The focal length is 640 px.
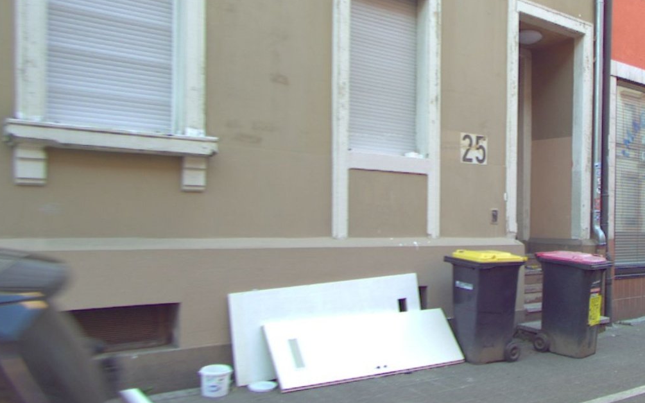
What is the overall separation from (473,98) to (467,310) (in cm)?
234

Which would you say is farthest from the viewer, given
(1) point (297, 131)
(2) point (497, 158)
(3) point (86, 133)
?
(2) point (497, 158)

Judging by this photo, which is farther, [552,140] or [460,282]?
[552,140]

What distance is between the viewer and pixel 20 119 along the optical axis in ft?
15.5

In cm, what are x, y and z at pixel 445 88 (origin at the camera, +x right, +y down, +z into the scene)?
(134, -119, 685)

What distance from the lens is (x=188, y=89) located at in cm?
544

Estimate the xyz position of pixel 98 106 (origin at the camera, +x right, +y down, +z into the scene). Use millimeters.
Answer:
(-1686, -698, 5284)

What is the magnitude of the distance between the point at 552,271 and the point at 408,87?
245 cm

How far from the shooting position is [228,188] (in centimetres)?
556

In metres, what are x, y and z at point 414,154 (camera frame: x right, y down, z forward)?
(0.97, -0.47, 6.60)

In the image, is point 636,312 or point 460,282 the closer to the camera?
point 460,282

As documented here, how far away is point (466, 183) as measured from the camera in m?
6.97

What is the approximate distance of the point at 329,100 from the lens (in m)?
6.08

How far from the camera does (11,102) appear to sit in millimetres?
4806

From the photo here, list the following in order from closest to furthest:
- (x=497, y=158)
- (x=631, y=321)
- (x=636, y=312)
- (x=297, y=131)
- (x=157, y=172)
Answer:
(x=157, y=172), (x=297, y=131), (x=497, y=158), (x=631, y=321), (x=636, y=312)

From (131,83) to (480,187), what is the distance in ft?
12.3

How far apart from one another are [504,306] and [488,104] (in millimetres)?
2318

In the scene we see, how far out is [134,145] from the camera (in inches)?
201

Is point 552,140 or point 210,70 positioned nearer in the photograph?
point 210,70

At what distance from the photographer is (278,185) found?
5795mm

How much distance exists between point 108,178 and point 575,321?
4.62m

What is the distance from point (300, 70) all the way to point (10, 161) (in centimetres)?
242

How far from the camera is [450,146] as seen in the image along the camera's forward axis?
6.85 m
